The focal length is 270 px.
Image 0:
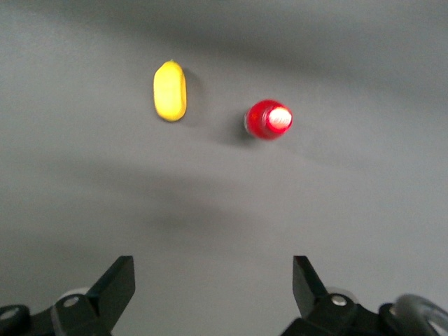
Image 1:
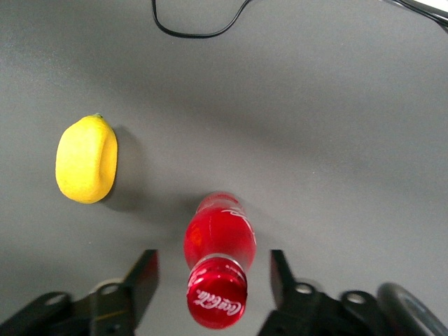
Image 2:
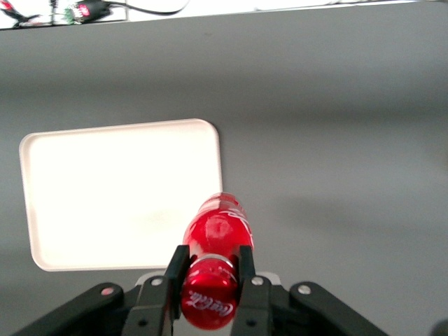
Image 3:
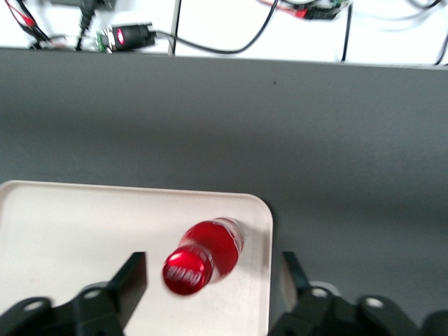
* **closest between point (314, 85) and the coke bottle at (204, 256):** coke bottle at (204, 256)
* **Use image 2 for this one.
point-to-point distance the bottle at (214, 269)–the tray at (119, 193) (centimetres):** 41.4
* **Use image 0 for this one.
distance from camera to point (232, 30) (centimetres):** 41.0
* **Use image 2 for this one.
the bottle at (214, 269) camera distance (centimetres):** 11.8
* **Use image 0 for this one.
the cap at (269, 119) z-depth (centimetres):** 26.0
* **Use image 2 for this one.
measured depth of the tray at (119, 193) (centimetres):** 48.6
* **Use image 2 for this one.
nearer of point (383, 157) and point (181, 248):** point (181, 248)
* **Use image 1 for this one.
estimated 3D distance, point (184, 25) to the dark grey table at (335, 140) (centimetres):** 20.4
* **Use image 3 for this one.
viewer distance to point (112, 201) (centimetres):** 34.9
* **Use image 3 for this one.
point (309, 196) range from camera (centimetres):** 32.8
